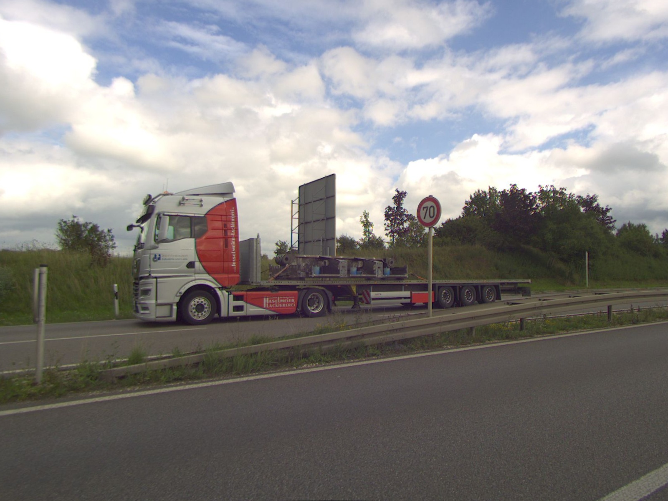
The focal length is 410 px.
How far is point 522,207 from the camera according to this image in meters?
42.2

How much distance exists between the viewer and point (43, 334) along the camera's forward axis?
357 inches

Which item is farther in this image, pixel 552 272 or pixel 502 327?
pixel 552 272

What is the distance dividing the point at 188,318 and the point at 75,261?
9.16m

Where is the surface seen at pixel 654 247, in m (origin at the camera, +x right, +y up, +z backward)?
(48.02, 0.44, -61.61)

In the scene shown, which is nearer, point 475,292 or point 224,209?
point 224,209

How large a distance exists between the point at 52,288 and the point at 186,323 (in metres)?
8.73

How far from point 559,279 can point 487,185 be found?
1699 cm

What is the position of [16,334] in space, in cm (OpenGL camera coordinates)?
(-698, -177, -900)

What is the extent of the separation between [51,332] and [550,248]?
4152cm

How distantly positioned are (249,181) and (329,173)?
8493 millimetres

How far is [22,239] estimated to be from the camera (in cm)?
1889

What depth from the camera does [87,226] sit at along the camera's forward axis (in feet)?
77.7

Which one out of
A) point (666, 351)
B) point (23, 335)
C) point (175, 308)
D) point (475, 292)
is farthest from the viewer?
point (475, 292)

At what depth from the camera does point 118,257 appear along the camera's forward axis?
19596mm

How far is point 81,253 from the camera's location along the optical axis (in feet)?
63.0

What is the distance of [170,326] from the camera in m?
10.1

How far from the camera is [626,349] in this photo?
7129 mm

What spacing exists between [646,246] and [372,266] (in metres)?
65.0

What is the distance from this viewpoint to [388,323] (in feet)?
23.9

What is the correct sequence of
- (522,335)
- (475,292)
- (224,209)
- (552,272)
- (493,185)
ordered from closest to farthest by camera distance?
1. (522,335)
2. (224,209)
3. (475,292)
4. (552,272)
5. (493,185)

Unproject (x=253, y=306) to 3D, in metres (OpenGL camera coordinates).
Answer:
(-2.35, -1.56, -11.97)

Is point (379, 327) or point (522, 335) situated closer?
point (379, 327)
